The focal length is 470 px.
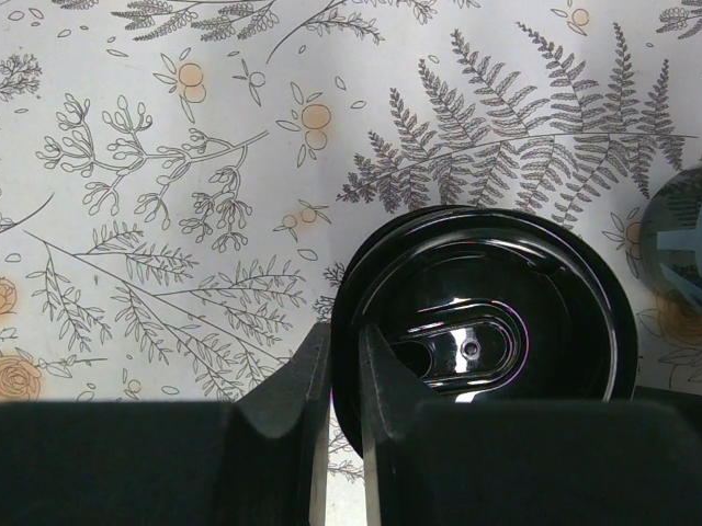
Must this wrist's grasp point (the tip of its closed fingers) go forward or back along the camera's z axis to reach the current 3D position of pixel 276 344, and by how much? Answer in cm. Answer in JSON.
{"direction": "forward", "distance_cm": 6.7}

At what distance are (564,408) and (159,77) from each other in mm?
221

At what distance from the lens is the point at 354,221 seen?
212 millimetres

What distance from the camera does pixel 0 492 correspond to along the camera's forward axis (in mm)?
30

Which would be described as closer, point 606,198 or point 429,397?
point 429,397

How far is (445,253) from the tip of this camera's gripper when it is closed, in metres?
0.04

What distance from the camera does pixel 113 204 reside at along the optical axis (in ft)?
0.69

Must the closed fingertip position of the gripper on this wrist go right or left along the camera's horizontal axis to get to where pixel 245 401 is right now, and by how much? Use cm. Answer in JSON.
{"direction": "left", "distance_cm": 1.8}

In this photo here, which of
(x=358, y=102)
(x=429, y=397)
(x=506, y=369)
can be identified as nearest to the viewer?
(x=429, y=397)

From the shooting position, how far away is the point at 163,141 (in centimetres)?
20.9

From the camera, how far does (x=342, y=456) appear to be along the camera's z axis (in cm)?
22.0

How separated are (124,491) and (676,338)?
0.826ft

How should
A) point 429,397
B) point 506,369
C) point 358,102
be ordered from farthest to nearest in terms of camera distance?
point 358,102
point 506,369
point 429,397

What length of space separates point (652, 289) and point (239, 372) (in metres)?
0.20

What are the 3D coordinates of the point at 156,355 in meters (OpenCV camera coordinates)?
(-0.089, 0.043, 0.216)

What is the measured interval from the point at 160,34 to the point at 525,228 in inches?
6.92

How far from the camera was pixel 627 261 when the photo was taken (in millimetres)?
215

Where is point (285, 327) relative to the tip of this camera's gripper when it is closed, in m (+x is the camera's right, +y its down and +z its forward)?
(-0.029, 0.009, 0.066)

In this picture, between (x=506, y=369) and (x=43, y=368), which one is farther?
(x=43, y=368)

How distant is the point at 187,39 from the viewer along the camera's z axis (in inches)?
8.14

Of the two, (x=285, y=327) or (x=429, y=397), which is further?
(x=285, y=327)

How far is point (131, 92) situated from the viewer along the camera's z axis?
0.682 feet

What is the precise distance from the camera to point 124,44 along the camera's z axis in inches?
8.13

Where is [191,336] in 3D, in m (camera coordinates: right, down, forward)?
(-0.073, 0.034, 0.215)

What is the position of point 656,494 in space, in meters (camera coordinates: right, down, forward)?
(0.020, 0.015, 0.030)

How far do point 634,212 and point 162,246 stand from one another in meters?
0.21

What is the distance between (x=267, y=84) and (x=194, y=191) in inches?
2.24
